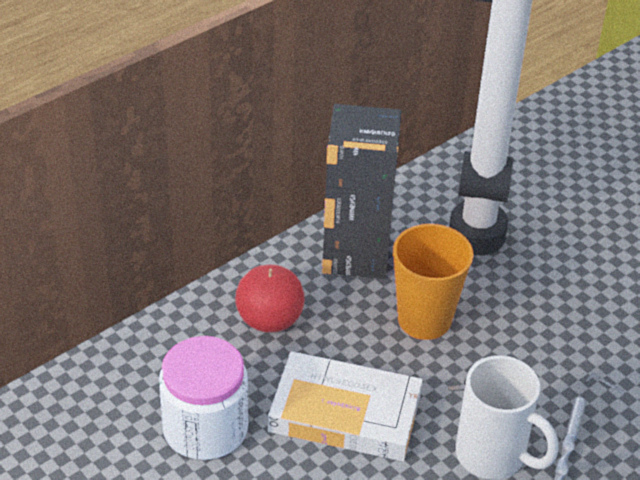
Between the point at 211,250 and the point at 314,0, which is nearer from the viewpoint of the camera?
the point at 314,0

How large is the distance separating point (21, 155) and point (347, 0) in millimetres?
519

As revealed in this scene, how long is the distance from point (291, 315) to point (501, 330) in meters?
0.24

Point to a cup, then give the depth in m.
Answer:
(424, 295), 1.512 m

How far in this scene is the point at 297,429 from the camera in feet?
4.79

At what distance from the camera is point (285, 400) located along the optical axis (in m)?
1.47

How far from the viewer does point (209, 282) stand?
1627 mm

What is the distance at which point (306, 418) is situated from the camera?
1456 millimetres

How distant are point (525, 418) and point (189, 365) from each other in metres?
0.34

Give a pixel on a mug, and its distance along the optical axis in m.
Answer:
(498, 431), 1.387 m

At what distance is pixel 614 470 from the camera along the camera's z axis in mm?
1456

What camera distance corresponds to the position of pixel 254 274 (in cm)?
154.6

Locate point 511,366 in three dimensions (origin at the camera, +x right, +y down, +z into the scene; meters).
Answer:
(0.192, 0.127, 1.420)

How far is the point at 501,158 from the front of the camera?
158.5 centimetres

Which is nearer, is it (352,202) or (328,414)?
(328,414)

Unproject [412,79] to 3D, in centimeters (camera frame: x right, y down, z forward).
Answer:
(14.1, -24.5, 216.5)

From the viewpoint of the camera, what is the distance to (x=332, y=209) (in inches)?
61.81

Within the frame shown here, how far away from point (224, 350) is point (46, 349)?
60.1 cm

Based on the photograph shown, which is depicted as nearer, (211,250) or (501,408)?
(501,408)
